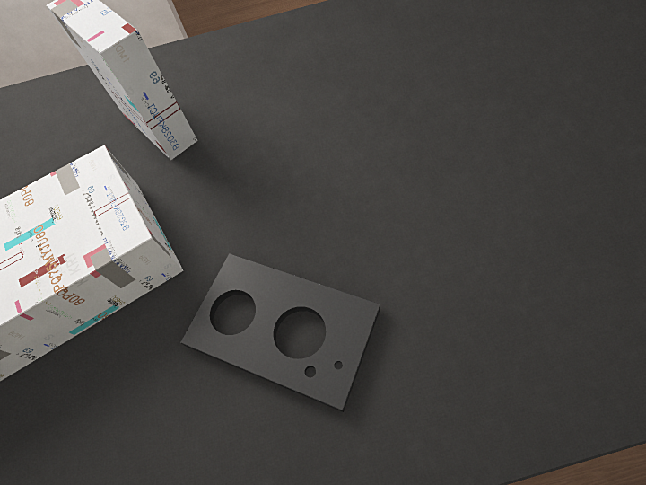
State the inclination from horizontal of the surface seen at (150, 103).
90 degrees
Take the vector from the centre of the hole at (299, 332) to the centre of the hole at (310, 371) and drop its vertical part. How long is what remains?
0.039 m
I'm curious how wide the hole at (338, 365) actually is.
0.008 m
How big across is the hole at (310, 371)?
0.011 m
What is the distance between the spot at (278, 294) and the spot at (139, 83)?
0.272 m
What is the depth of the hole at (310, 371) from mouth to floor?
0.007 m
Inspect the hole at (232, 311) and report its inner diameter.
0.048 m
